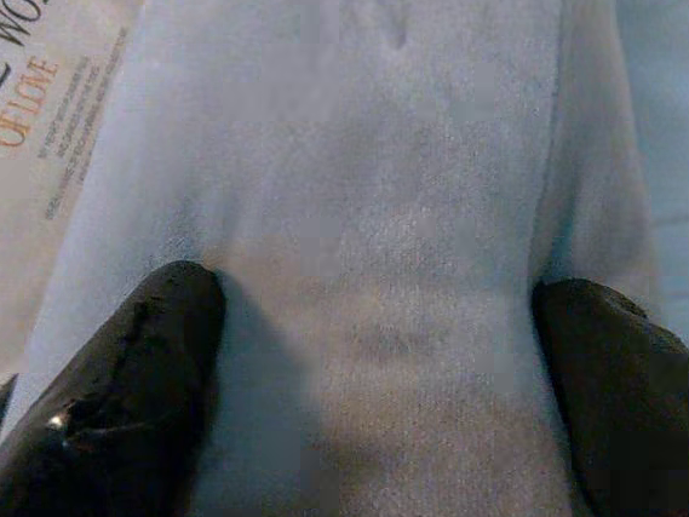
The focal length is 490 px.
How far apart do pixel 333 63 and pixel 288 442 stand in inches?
3.07

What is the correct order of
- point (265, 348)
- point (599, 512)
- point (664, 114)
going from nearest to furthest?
point (599, 512) < point (265, 348) < point (664, 114)

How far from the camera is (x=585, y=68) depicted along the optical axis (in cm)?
10.0

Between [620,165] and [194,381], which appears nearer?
[194,381]

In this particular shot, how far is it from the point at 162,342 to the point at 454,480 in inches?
1.90

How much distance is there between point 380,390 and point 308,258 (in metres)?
0.029

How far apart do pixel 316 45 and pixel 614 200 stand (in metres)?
0.072

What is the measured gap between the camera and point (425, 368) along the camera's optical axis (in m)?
0.083

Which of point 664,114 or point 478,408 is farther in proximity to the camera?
point 664,114

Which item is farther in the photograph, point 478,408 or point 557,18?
point 557,18

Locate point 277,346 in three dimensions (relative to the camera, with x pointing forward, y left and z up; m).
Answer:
(0.091, 0.012, -0.016)

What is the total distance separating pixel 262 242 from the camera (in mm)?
100

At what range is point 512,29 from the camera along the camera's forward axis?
0.101 m

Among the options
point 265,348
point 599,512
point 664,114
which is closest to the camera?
point 599,512

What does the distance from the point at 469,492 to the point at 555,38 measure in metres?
0.087

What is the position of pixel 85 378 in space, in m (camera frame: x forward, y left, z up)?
(0.060, 0.032, -0.015)

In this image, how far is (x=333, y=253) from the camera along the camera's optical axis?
3.70 inches

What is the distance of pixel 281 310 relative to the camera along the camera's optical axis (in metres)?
0.094

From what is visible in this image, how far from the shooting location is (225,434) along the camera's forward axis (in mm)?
83

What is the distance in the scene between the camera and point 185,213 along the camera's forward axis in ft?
0.351

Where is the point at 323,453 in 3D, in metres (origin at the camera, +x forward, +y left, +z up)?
(0.079, 0.003, -0.031)

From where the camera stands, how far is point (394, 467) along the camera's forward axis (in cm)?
7.6
